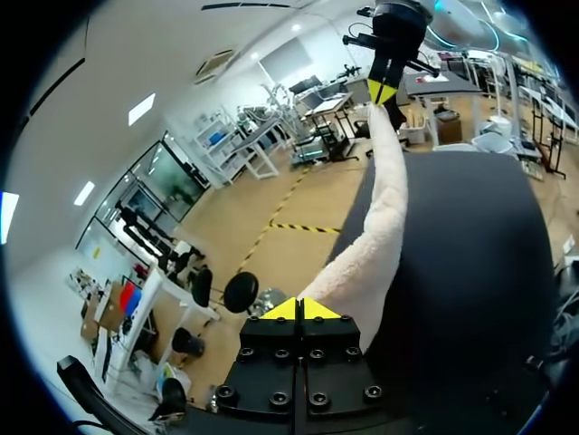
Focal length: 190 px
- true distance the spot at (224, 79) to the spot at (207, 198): 2.83 m
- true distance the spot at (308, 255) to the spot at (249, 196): 1.72 m
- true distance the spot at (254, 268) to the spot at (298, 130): 1.96 m
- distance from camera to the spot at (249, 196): 2.91 m
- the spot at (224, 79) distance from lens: 3.11 m
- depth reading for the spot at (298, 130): 2.49 m
